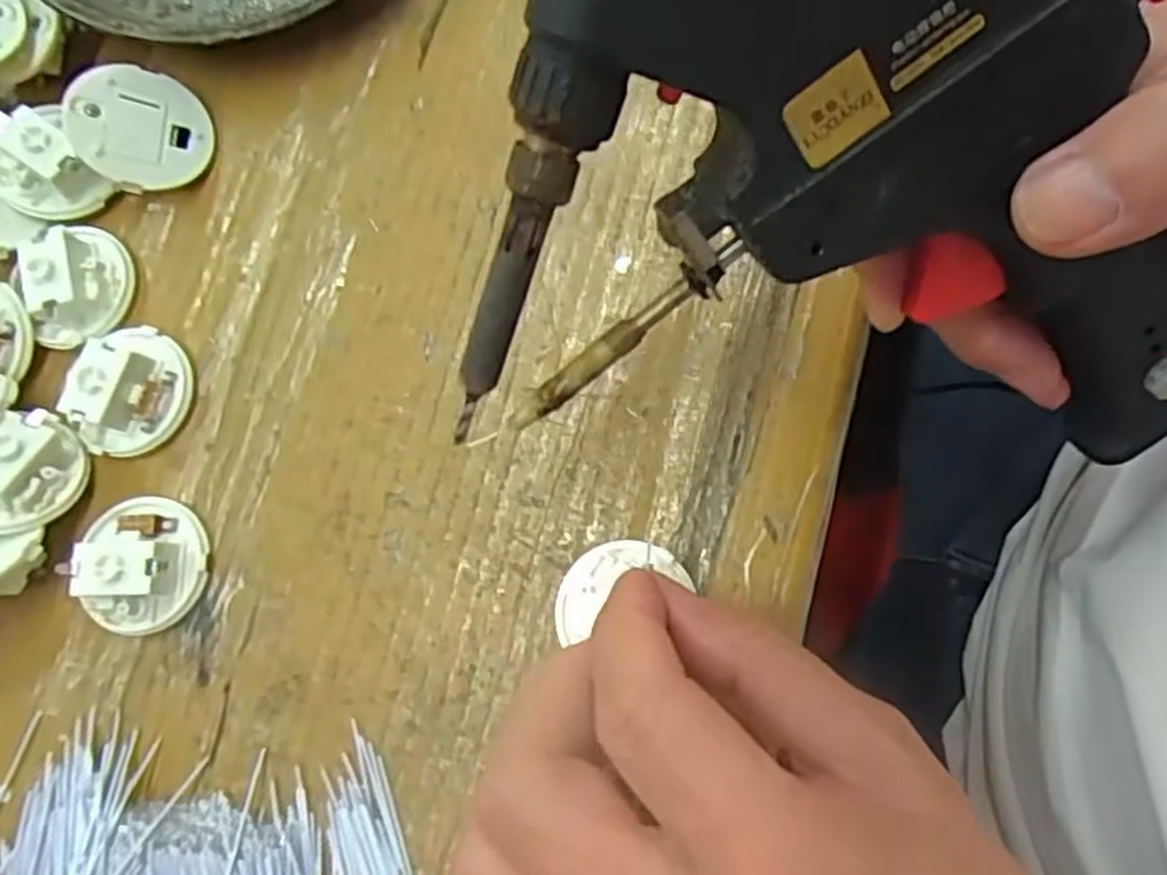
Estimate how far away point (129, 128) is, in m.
0.256
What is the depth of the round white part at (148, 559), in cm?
23.8
